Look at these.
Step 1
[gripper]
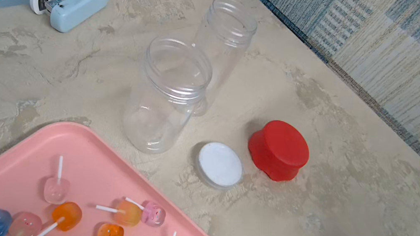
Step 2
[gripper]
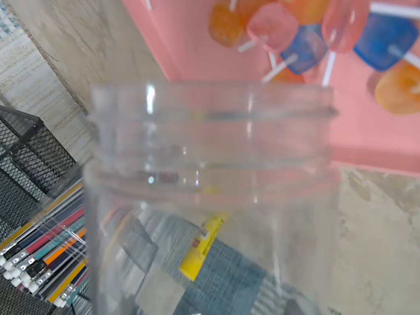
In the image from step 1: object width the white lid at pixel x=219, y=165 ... 59mm.
